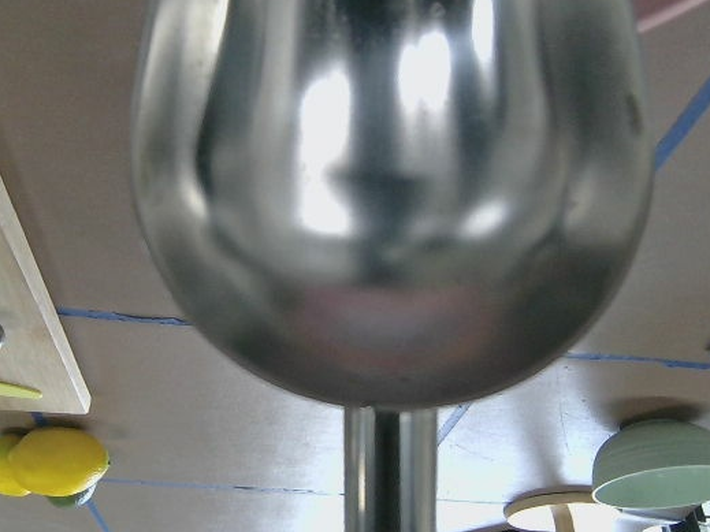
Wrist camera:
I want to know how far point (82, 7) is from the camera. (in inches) 9.9 inches
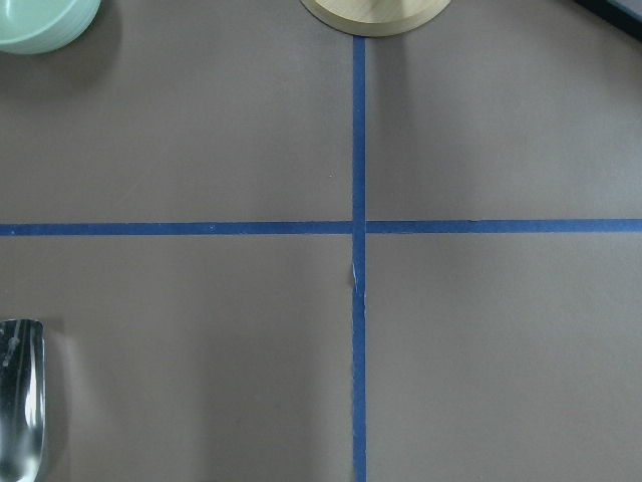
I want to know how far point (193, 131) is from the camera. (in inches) 15.1 inches
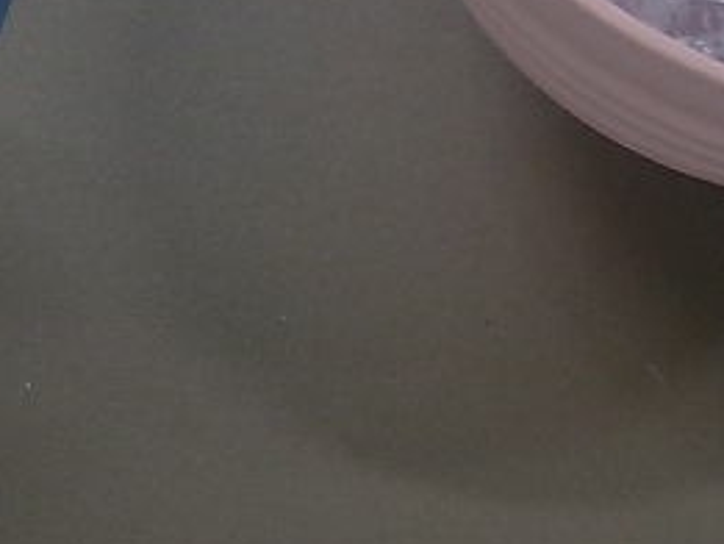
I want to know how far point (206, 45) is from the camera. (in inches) 12.2 inches
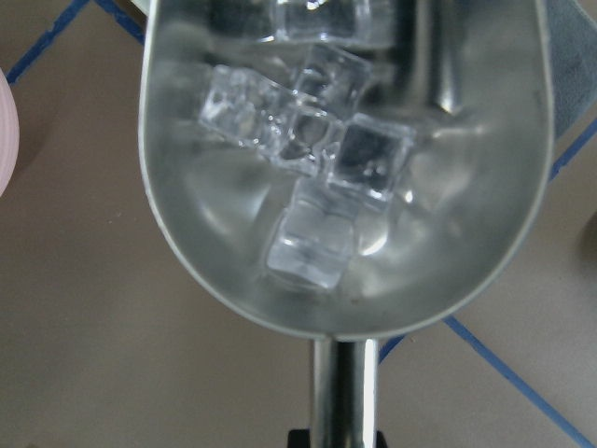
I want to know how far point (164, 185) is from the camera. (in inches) 5.8 inches
